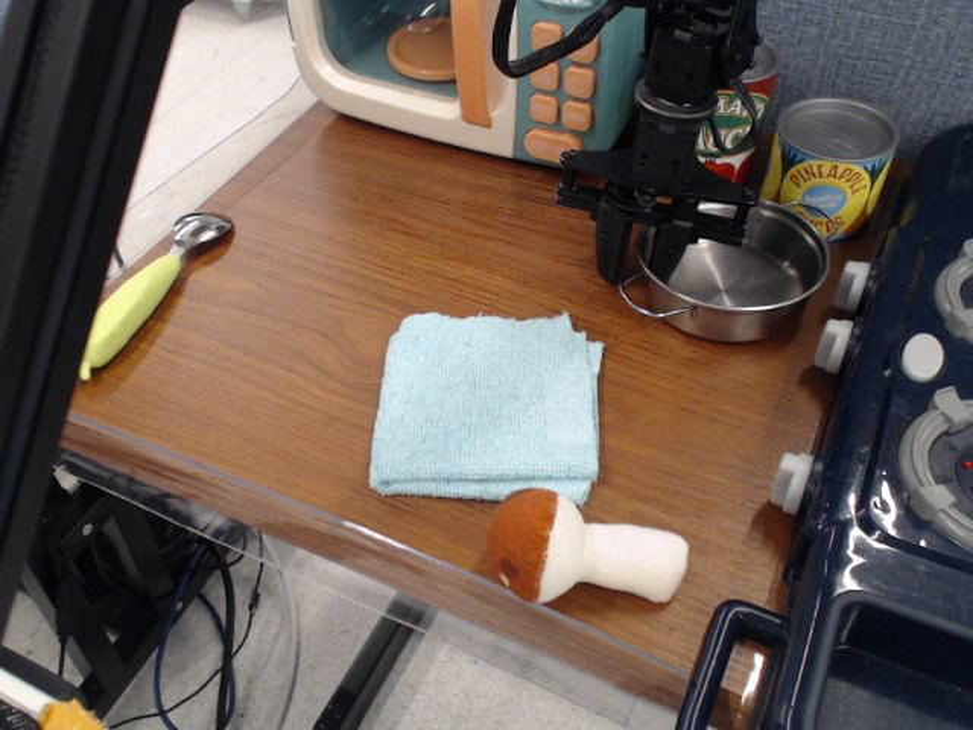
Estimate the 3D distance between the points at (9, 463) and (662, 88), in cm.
35.0
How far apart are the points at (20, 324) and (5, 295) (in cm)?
0.7
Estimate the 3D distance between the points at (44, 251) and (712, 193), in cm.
36.4
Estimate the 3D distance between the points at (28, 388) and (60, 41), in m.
0.062
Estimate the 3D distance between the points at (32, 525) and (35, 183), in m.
0.070
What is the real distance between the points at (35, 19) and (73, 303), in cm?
5.0
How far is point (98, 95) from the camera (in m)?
0.162
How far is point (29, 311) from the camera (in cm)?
16.6
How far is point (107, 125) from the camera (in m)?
0.165
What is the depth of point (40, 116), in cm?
15.8
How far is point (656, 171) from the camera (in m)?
0.465
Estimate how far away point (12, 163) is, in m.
0.161
